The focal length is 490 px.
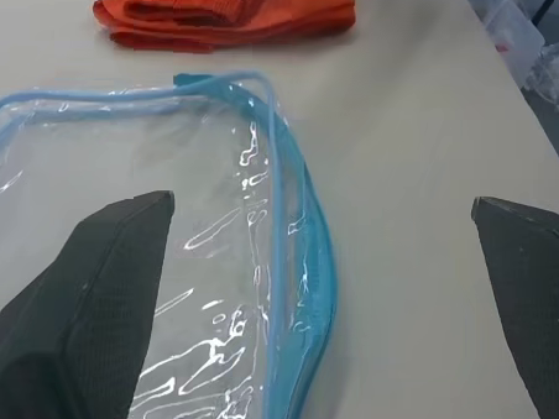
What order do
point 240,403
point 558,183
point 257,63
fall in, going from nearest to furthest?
1. point 240,403
2. point 558,183
3. point 257,63

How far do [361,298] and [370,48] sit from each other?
8.07 inches

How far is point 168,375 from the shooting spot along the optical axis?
19.5 cm

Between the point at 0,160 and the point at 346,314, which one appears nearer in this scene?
the point at 346,314

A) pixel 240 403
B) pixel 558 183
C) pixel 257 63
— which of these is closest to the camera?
pixel 240 403

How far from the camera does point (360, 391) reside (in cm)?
19.1

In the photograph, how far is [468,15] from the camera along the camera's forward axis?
1.193 ft

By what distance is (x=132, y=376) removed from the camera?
0.078 meters

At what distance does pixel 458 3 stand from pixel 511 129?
0.489ft

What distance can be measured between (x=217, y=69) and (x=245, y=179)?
114 millimetres

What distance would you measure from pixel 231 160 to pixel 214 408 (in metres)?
0.146

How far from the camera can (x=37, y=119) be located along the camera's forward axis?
337 millimetres

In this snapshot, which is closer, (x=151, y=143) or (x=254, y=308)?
(x=254, y=308)

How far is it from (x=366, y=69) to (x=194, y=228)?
0.167 meters

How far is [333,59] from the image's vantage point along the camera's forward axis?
341 millimetres

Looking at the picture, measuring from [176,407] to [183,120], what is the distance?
0.187 m

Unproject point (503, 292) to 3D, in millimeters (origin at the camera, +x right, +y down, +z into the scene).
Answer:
(41, 15, 87)

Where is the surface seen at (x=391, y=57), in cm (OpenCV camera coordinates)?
(7.9, -10.8, 33.8)

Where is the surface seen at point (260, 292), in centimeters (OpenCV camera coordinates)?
(-0.8, 3.6, 21.8)

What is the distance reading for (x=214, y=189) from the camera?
0.896ft

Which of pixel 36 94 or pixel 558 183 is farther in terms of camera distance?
pixel 36 94

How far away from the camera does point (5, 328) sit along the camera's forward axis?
0.200 feet

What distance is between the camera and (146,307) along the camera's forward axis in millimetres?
84
